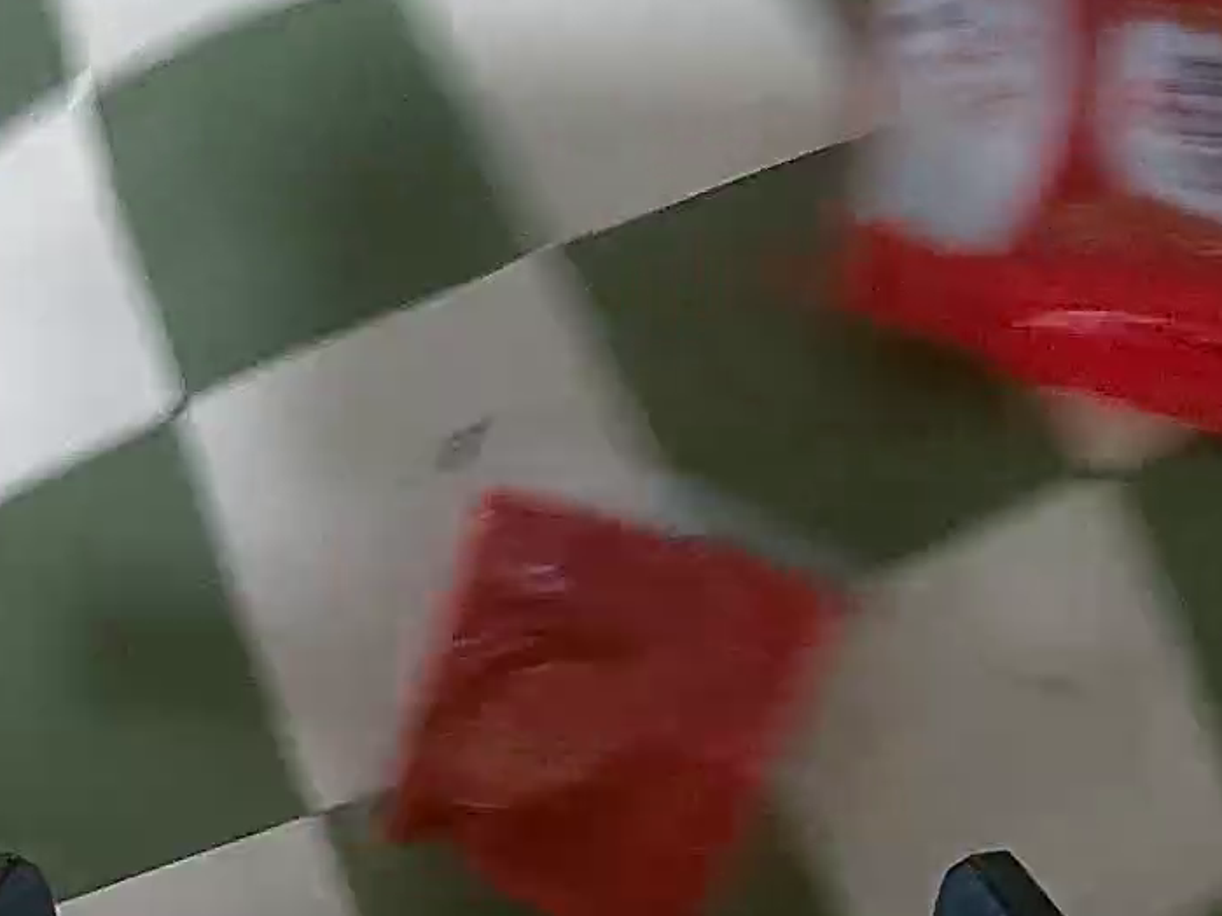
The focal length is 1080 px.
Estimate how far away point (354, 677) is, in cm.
18.5
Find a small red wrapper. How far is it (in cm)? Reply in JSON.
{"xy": [604, 715], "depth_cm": 17.5}
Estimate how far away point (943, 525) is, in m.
0.178
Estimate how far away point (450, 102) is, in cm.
21.0
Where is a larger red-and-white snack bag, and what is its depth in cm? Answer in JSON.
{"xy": [1128, 166], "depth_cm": 18.3}
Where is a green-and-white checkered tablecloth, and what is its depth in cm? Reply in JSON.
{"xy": [168, 338], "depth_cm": 20.7}
